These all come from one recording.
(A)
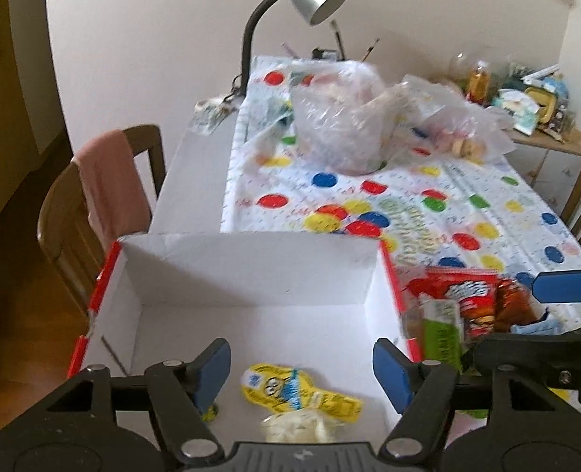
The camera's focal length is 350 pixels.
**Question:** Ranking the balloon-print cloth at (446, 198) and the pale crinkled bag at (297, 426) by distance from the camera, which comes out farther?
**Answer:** balloon-print cloth

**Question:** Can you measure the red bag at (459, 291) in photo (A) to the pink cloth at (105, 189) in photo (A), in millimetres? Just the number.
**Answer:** 678

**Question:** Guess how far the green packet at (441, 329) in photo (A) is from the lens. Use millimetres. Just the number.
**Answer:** 334

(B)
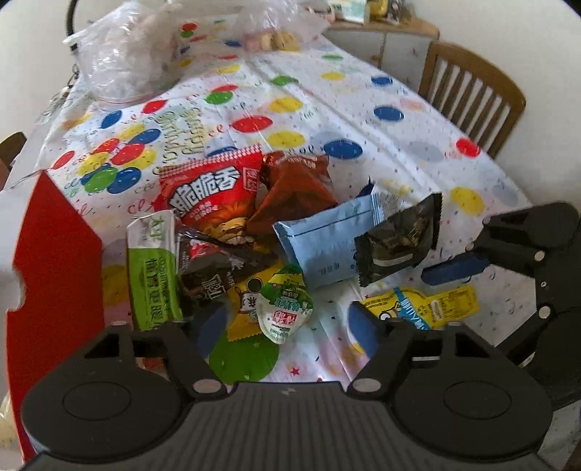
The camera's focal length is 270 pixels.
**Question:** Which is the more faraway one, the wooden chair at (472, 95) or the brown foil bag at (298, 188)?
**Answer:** wooden chair

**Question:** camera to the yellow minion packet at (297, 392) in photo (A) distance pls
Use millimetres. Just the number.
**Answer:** 303

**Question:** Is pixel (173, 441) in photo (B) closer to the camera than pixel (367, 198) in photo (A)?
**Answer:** Yes

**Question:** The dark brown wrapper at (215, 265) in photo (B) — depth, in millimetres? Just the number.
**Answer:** 165

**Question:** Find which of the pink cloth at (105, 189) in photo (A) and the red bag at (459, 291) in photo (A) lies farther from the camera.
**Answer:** pink cloth

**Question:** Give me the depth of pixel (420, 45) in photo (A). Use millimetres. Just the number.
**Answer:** 929

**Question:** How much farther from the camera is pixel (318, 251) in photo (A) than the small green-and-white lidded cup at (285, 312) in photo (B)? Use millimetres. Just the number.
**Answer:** 184

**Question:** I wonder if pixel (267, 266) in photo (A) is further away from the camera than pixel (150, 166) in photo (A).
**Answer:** No

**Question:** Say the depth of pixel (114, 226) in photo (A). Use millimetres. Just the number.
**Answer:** 700

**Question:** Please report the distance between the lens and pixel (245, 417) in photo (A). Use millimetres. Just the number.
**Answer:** 292

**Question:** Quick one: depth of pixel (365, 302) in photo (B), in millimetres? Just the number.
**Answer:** 187

